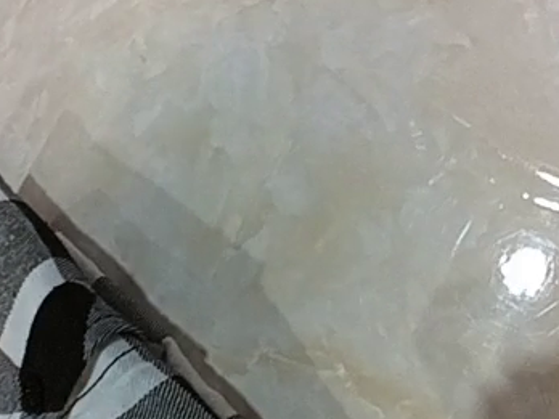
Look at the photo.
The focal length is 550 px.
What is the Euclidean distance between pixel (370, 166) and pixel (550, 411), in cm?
Just about 9.3 cm.
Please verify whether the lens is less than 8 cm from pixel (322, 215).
no
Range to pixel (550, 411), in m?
I'd say 0.131 m.
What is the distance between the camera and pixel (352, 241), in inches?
The depth is 6.7 in.
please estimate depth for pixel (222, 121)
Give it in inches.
8.0 in.
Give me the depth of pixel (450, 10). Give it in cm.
The camera is 17.4 cm from pixel (450, 10).
